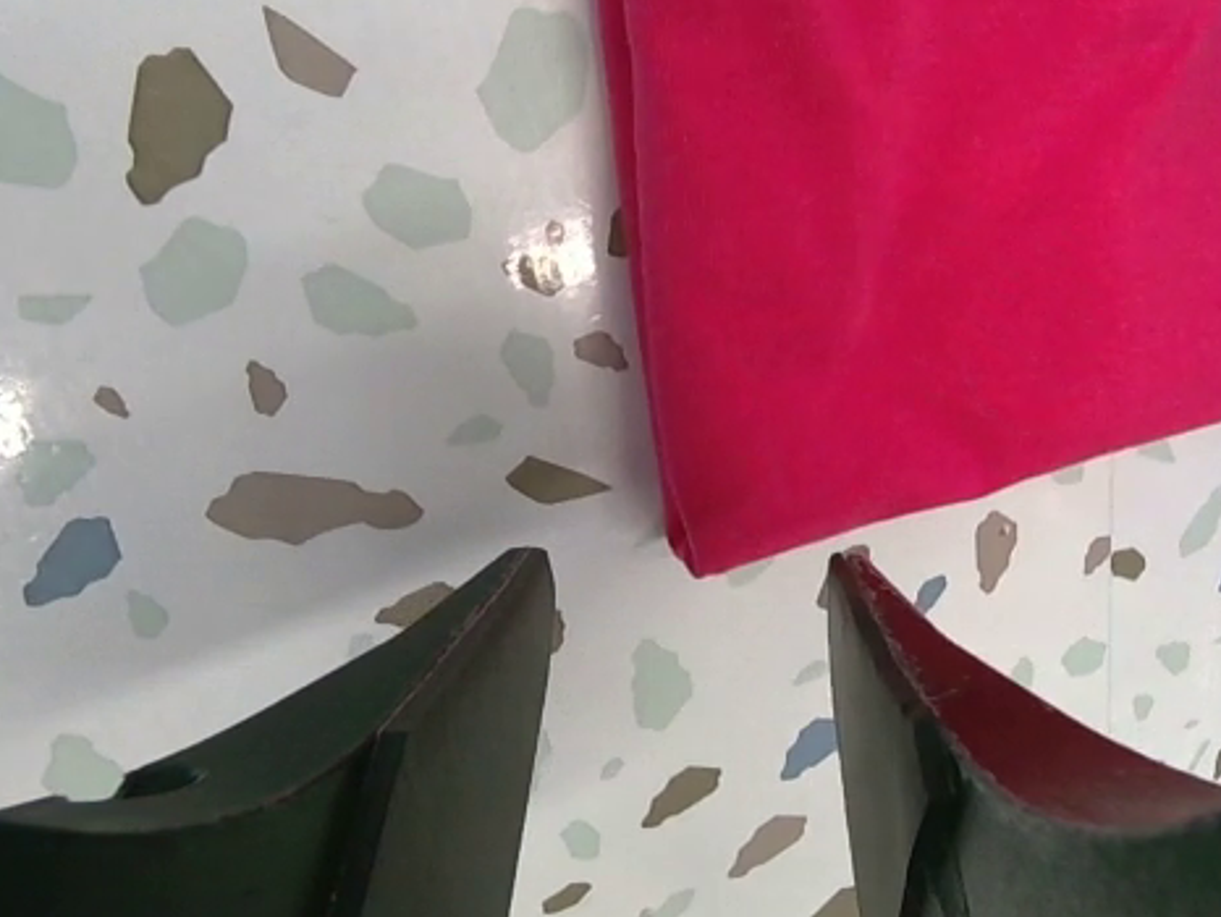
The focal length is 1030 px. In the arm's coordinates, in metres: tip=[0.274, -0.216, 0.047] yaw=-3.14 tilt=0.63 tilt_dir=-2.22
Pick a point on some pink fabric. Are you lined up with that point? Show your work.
Pink fabric: pixel (1049, 93)
Going straight down, the gripper lands at: (604, 469)
Error right in the image ≈ 0.082 m
Error up in the image ≈ 0.063 m
Image right, in the arm's axes = (cos(yaw), sin(yaw)) = (cos(-3.14), sin(-3.14)) = (-1.000, -0.002)
Image up, in the arm's axes = (-sin(yaw), cos(yaw)) = (0.002, -1.000)
Move = error right × image right + error up × image up = 0.082 × (-1.000, -0.002) + 0.063 × (0.002, -1.000) = (-0.082, -0.063) m
Goal = tip + move = (0.274, -0.216) + (-0.082, -0.063) = (0.192, -0.279) m
Length of the move = √((-0.082)² + (-0.063)²) = 0.103 m
Lined up (within 0.02 m)? 0.103 ≥ 0.02, so no
